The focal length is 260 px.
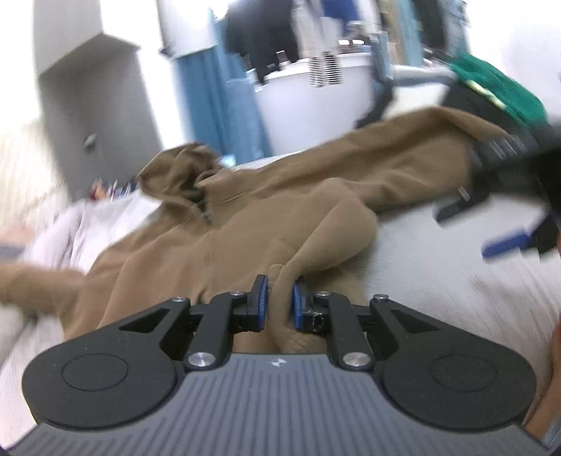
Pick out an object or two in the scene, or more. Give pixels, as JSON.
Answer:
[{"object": "green cloth", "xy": [497, 91]}, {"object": "large tan-brown fleece hooded sweatshirt", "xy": [245, 224]}, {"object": "white textured bed cover", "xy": [438, 266]}]

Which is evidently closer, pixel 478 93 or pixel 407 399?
pixel 407 399

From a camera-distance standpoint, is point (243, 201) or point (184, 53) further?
point (184, 53)

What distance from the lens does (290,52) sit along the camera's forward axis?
137.6 centimetres

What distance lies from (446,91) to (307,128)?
6.792 ft

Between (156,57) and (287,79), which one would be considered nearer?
(156,57)

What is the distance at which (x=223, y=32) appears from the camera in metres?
1.71

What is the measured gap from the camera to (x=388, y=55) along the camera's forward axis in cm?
144.5

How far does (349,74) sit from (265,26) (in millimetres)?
1285

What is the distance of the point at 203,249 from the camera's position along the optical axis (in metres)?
0.42

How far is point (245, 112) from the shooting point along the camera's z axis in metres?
1.64

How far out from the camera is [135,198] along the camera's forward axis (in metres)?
0.80

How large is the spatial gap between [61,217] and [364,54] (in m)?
2.63

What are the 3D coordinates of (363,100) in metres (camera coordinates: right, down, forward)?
(0.815, -1.190, 2.351)

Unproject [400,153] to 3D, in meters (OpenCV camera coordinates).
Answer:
(0.230, -0.129, 0.463)

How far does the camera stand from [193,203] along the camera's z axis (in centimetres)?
55.1

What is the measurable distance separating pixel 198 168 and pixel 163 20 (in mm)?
2166

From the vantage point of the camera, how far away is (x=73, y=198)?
1.08 meters
